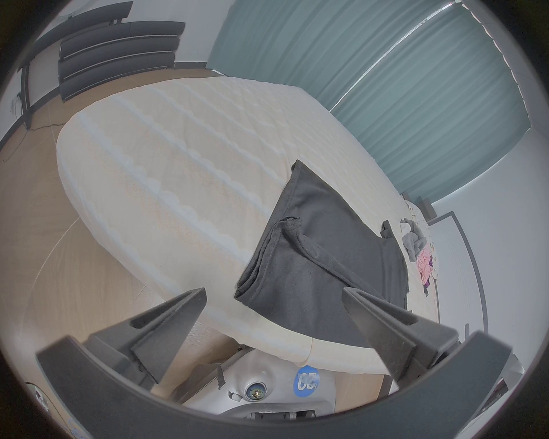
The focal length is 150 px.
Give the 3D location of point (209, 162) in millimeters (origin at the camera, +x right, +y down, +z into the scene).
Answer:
(-95, -84, 201)

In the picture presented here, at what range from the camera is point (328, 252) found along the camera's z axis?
238 mm

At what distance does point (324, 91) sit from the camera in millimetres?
1137

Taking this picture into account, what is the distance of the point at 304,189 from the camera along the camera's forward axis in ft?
0.91

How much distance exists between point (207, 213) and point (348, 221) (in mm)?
300

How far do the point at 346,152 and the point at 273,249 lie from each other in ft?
2.17

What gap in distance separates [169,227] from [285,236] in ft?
0.49

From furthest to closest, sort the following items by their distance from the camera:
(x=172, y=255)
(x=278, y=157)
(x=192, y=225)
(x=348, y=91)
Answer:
1. (x=348, y=91)
2. (x=278, y=157)
3. (x=192, y=225)
4. (x=172, y=255)

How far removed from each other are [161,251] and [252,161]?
19.7 centimetres

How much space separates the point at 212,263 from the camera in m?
0.15

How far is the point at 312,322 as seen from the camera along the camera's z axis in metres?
0.17

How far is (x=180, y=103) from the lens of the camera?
21.8 cm

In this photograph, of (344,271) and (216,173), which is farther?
(344,271)

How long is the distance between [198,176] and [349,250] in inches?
11.84

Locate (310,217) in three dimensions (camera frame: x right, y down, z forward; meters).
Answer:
(0.065, -0.003, 0.257)

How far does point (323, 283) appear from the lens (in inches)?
8.20

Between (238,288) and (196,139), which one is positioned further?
(196,139)

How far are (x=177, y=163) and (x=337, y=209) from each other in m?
0.32

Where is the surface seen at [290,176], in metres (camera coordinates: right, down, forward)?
(0.032, -0.085, 0.287)

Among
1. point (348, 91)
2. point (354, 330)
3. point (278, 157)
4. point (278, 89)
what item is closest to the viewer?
point (354, 330)

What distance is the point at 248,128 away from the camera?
0.29m

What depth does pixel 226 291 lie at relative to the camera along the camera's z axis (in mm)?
149
